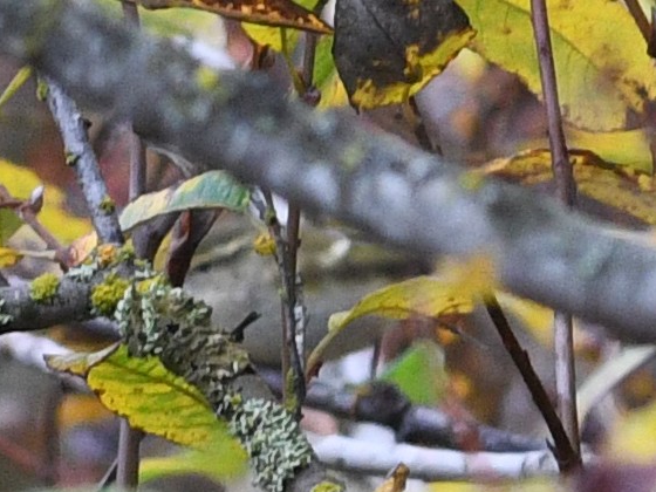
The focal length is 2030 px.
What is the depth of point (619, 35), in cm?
53.6
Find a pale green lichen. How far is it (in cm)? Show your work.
Pixel: (212, 374)
Edges: (130, 285), (296, 470)
Span in pixels = √((296 - 130)² + (470 - 285)²) = 249 px
Physical span ≈ 6.1 cm
Depth = focal length · physical span / span in pixels = 2030 · 6.1 / 249 = 49.7 cm
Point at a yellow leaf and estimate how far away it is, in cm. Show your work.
Pixel: (417, 299)
Edges: (309, 355), (492, 268)
Span in pixels = √((492 - 309)² + (355 - 268)²) = 203 px
Physical span ≈ 5.1 cm
Depth = focal length · physical span / span in pixels = 2030 · 5.1 / 203 = 51.0 cm
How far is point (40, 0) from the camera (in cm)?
34.0
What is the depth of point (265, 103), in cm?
34.0
